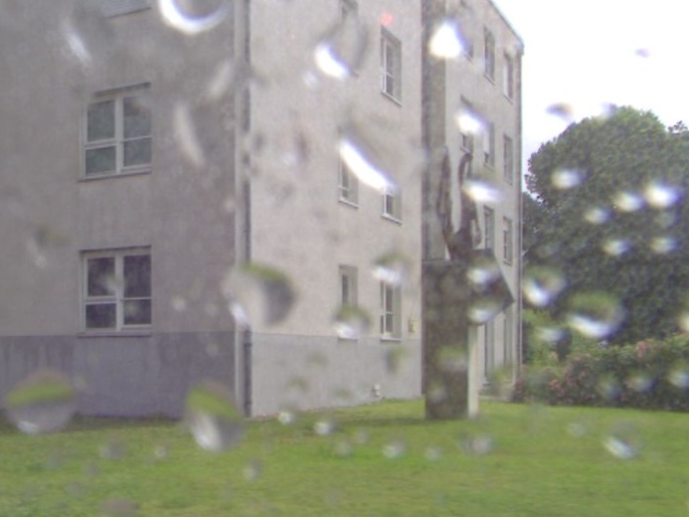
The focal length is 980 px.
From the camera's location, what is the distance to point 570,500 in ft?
28.3

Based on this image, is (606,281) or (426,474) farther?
(606,281)

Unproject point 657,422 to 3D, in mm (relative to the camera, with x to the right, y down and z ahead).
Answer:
(5355, 2818, 18680)

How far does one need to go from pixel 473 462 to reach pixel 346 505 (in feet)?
12.2

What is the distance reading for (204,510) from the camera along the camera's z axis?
7.59 metres

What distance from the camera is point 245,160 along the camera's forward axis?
16487 mm

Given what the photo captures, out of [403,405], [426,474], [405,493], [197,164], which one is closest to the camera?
[405,493]

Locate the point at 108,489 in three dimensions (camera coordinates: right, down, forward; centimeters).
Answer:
(-201, 192, 815)

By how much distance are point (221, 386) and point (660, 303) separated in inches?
2217

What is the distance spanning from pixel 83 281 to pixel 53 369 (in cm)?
165

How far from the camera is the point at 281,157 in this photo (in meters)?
17.9

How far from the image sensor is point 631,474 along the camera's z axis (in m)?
10.8

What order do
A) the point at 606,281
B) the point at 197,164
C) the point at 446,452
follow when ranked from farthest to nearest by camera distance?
the point at 606,281 > the point at 197,164 > the point at 446,452

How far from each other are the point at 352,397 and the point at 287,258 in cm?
415

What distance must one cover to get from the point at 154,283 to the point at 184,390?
184 cm

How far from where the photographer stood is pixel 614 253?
75974mm

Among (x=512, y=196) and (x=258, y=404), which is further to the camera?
(x=512, y=196)

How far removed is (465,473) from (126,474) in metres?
3.51

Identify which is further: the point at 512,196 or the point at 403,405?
the point at 512,196

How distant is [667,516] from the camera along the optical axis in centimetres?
805

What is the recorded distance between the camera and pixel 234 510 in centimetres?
748

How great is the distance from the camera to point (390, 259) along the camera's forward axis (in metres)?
23.6

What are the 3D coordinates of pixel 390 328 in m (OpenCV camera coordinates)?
(1.04, 1.63, 24.37)
